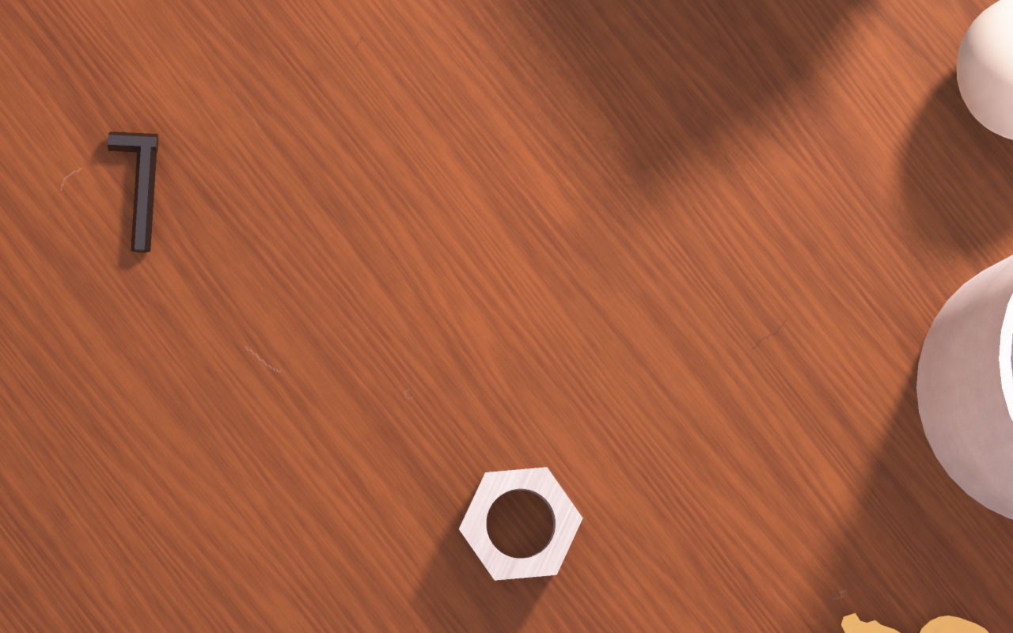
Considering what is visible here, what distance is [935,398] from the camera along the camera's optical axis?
0.644 m

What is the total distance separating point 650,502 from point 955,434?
0.314ft

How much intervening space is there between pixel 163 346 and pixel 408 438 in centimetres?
8.0

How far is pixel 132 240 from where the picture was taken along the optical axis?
665 millimetres

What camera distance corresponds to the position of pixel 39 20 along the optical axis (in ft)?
2.216

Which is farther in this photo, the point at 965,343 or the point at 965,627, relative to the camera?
the point at 965,627

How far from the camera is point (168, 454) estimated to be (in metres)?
0.662

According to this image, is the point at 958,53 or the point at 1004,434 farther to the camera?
the point at 958,53

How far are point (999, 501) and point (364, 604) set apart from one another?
19.2 cm

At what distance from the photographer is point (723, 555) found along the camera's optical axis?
26.07 inches

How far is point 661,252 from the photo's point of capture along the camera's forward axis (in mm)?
672

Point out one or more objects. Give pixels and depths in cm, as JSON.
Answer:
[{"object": "hex key", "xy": [142, 182], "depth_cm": 66.5}]

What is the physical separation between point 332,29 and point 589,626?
20.1 centimetres

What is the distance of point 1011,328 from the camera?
56.7cm

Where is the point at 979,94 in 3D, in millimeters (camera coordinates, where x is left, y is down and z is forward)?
(-141, -66, 648)

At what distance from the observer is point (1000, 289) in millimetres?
587

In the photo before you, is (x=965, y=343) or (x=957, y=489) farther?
(x=957, y=489)

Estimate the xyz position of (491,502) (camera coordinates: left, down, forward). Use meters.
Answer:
(0.005, 0.055, 0.646)
